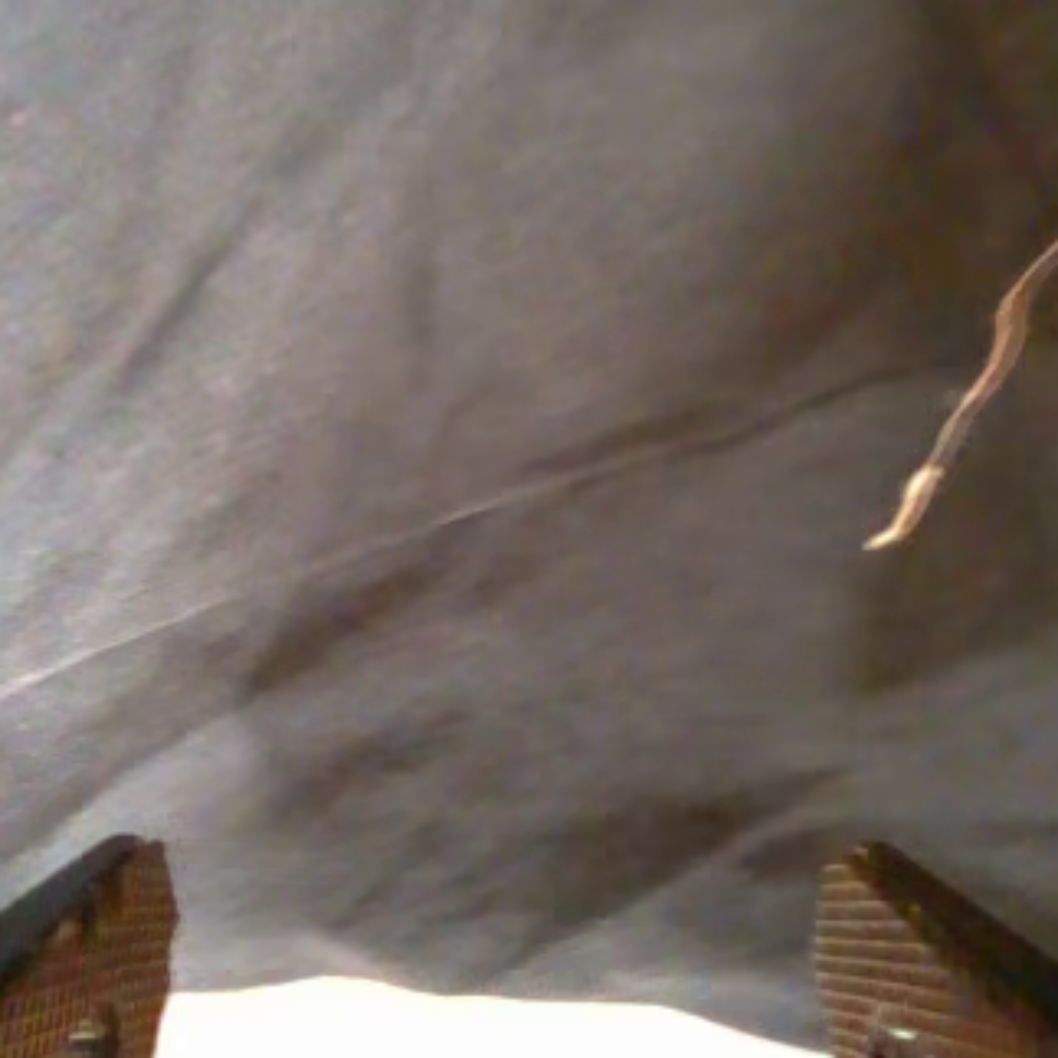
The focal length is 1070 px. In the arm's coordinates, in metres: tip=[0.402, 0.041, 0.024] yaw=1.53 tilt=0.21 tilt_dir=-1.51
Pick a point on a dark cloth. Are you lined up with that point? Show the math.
Dark cloth: at (221, 348)
Where the gripper would land: (549, 695)
Gap right in the image ≈ -0.037 m
Gap up in the image ≈ 0.038 m
Image right, in the arm's axes = (cos(yaw), sin(yaw)) = (cos(1.53), sin(1.53)) = (0.041, 0.999)
Image up, in the arm's axes = (-sin(yaw), cos(yaw)) = (-0.999, 0.041)
Move = gap right × image right + gap up × image up = -0.037 × (0.041, 0.999) + 0.038 × (-0.999, 0.041) = (-0.039, -0.035) m
Goal = tip + move = (0.402, 0.041) + (-0.039, -0.035) = (0.363, 0.006) m
Distance to move = √((-0.039)² + (-0.035)²) = 0.052 m
Lined up (within 0.02 m)? 0.052 ≥ 0.02, so no
